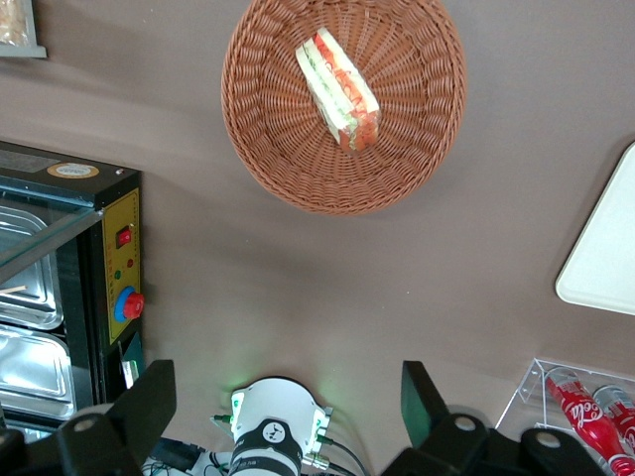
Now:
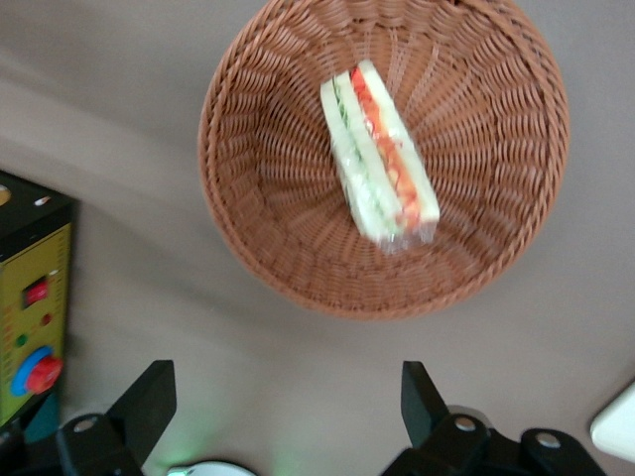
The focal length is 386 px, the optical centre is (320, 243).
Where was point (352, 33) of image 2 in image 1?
[310, 12]
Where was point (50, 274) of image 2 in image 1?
[130, 225]
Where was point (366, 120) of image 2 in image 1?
[326, 63]
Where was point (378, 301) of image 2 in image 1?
[364, 198]
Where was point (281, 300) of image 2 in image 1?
[296, 222]
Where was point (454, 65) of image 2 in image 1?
[381, 20]
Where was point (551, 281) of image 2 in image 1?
[490, 166]
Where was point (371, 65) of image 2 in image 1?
[326, 30]
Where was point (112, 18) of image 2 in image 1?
[152, 35]
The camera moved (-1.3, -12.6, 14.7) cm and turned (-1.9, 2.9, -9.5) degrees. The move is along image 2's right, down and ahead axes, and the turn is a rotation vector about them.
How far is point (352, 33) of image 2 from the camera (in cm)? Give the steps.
Same point in image 1: (310, 12)
Lens distortion: small
Corrected for the turn = (310, 12) rotated by (1.9, -2.9, 9.5) degrees = (330, -6)
Disparity in y = -6 − 33 = -39 px
Pixels from centre = -6 − 243 = -249 px
Depth = (focal length × move down − pixels from centre × move ahead) ÷ disparity = (386 × (-12.6) − (-249) × 14.7) ÷ (-39) = (-4863.6 − (-3660.3)) ÷ (-39) = -1203.3 ÷ (-39) = 30.9 cm
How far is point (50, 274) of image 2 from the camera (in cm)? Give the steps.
Same point in image 1: (130, 225)
Lens distortion: small
Corrected for the turn = (130, 225) rotated by (1.9, -2.9, 9.5) degrees = (111, 178)
Disparity in y = 178 − 274 = -96 px
Pixels from centre = 178 − 243 = -65 px
Depth = (focal length × move down − pixels from centre × move ahead) ÷ disparity = (386 × (-12.6) − (-65) × 14.7) ÷ (-96) = (-4863.6 − (-955.5)) ÷ (-96) = -3908.1 ÷ (-96) = 40.7 cm
